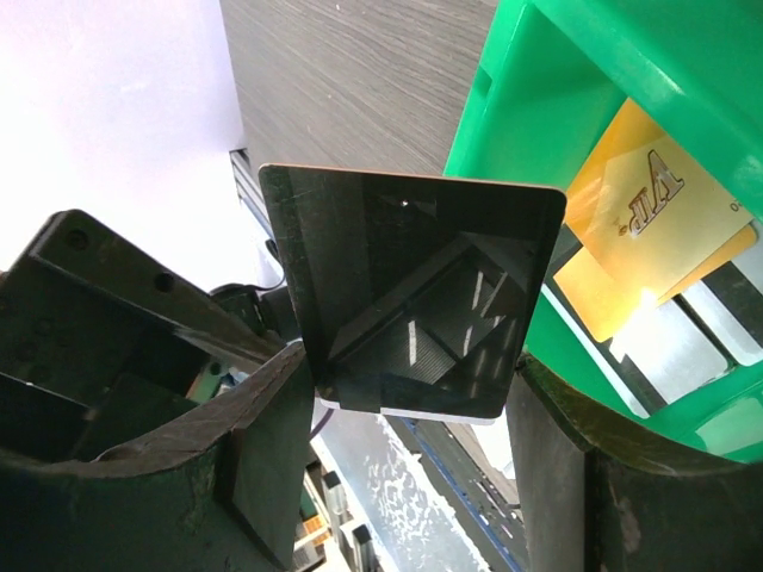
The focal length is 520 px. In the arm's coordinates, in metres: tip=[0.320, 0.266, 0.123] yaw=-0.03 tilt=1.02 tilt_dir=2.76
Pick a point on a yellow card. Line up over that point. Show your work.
Yellow card: at (655, 215)
Going straight down, the gripper lands at: (412, 354)
Error right in the picture ≈ 0.009 m
Error up in the picture ≈ 0.025 m
Picture right, in the arm's axes = (cos(yaw), sin(yaw)) = (cos(-0.03), sin(-0.03)) = (1.000, -0.030)
Picture up, in the arm's axes = (-sin(yaw), cos(yaw)) = (0.030, 1.000)
Move = error right · picture right + error up · picture up = 0.009 · (1.000, -0.030) + 0.025 · (0.030, 1.000) = (0.010, 0.025) m
New position = tip + move = (0.320, 0.266) + (0.010, 0.025) = (0.330, 0.291) m
Distance to move = √(0.010² + 0.025²) = 0.027 m
Lined up to begin with (within 0.02 m)? 0.027 ≥ 0.02, so no
